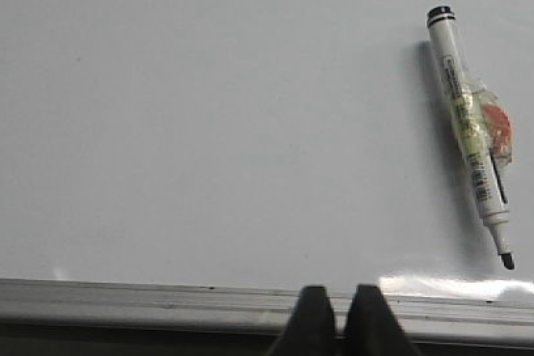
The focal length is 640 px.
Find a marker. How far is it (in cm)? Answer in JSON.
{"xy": [465, 93], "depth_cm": 32.0}
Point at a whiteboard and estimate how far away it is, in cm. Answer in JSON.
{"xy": [179, 84], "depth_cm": 34.7}
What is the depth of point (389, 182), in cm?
33.4
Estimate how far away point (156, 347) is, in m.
0.316
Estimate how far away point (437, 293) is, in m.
0.321
